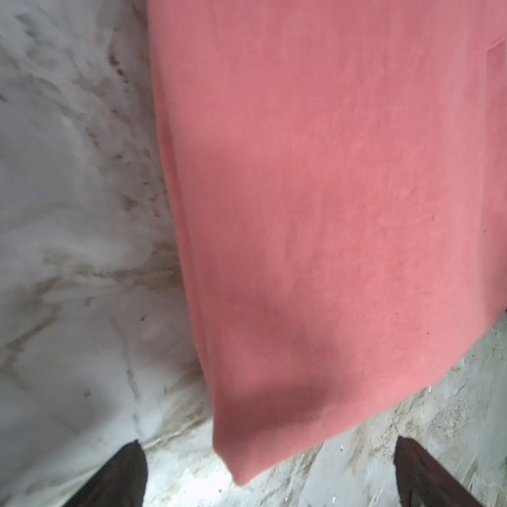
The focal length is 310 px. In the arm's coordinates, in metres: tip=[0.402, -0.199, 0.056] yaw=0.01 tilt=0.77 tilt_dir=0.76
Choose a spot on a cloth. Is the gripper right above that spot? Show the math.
Cloth: pixel (334, 123)
Spot straight below the gripper: (209, 417)
Offset right in the image ≈ 0.027 m
Offset up in the image ≈ 0.105 m
Image right, in the arm's axes = (cos(yaw), sin(yaw)) = (cos(0.01), sin(0.01)) = (1.000, 0.010)
Image up, in the arm's axes = (-sin(yaw), cos(yaw)) = (-0.010, 1.000)
Move = offset right × image right + offset up × image up = 0.027 × (1.000, 0.010) + 0.105 × (-0.010, 1.000) = (0.026, 0.105) m
Goal = tip + move = (0.402, -0.199) + (0.026, 0.105) = (0.428, -0.094) m
Length of the move = √(0.026² + 0.105²) = 0.108 m
Lined up (within 0.02 m)? 0.108 ≥ 0.02, so no
